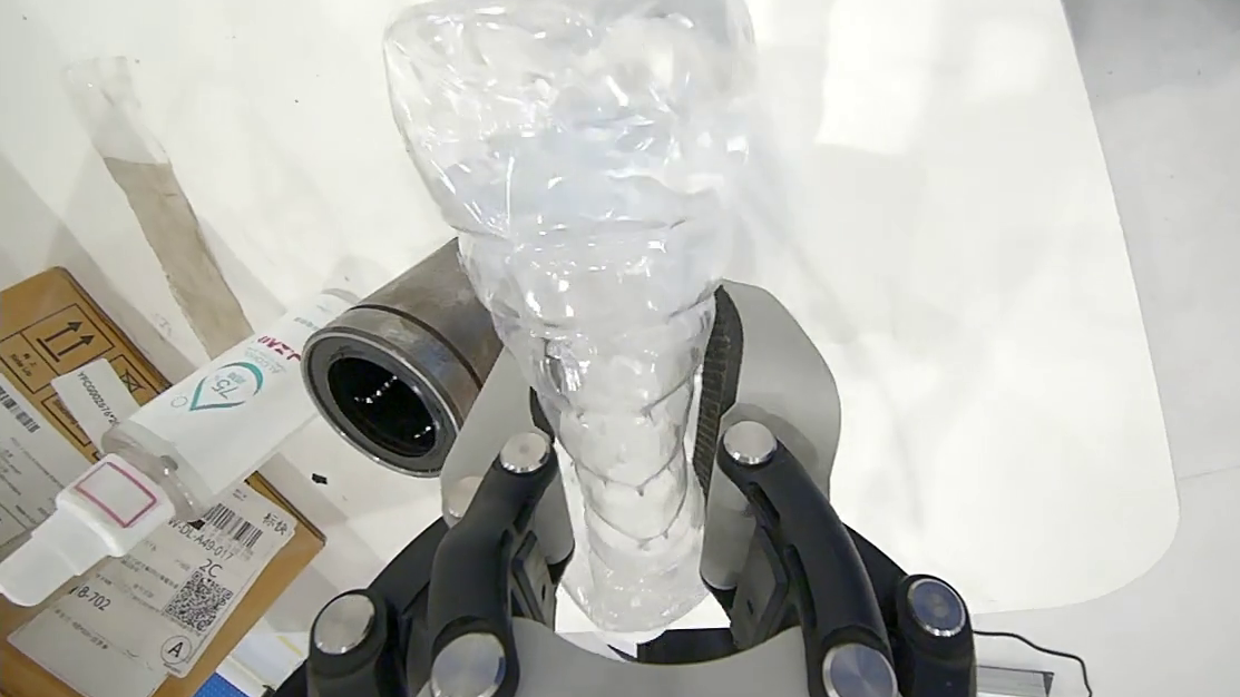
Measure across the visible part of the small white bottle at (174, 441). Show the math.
Physical span ≈ 3.8 cm
Opposite edges: (148, 402), (215, 501)
Apparent span = √((215 − 148)² + (501 − 402)²) = 120 px
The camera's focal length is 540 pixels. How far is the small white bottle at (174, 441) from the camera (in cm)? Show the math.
Distance = focal length × physical span / apparent span = 540 × 3.8 / 120 = 17.1 cm
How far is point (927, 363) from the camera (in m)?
0.163
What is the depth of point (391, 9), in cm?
15.5
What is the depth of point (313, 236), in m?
0.217
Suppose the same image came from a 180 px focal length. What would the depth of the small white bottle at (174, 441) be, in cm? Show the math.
Distance = focal length × physical span / apparent span = 180 × 3.8 / 120 = 5.7 cm
